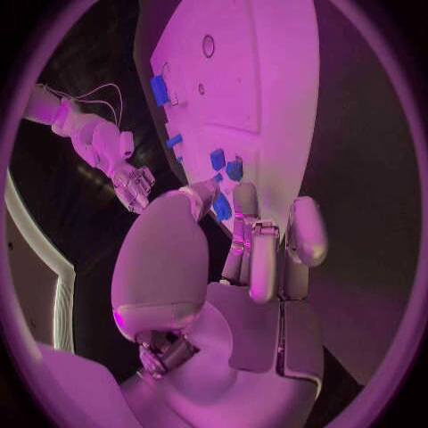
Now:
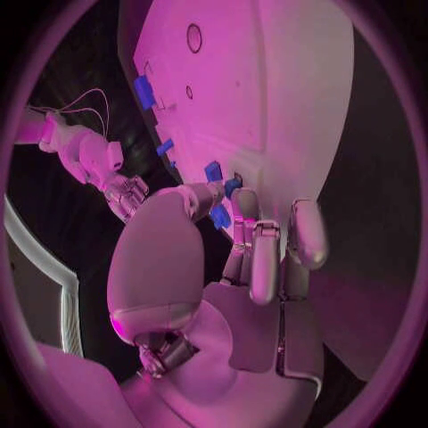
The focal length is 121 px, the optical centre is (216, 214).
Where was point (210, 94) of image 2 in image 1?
[219, 89]
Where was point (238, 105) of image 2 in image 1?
[240, 97]
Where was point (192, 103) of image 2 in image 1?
[203, 99]
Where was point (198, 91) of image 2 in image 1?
[209, 88]
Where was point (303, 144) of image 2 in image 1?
[289, 122]
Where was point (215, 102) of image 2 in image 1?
[222, 95]
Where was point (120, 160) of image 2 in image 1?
[131, 150]
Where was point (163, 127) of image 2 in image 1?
[173, 123]
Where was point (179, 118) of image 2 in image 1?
[190, 113]
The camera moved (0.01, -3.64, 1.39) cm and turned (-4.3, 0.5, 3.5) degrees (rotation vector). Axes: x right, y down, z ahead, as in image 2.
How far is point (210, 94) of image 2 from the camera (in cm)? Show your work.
Match in image 1: (219, 89)
Lens distortion: small
Without the rotation = (219, 89) rotated by (4.3, -0.5, -3.5) degrees = (210, 69)
Shift in y = 69 - 94 = -25 px
Pixels from centre = 69 - 214 = -145 px
Depth = (focal length · move down - pixels from centre · move ahead) / shift = (121 · (-3.64) - (-145) · 1.39) / (-25) = (-440.44 - (-201.55)) / (-25) = -238.89 / (-25) = 9.6 cm
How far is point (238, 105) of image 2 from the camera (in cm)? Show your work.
Match in image 1: (240, 97)
Lens distortion: too large to triangulate
Depth ≈ 7.9 cm
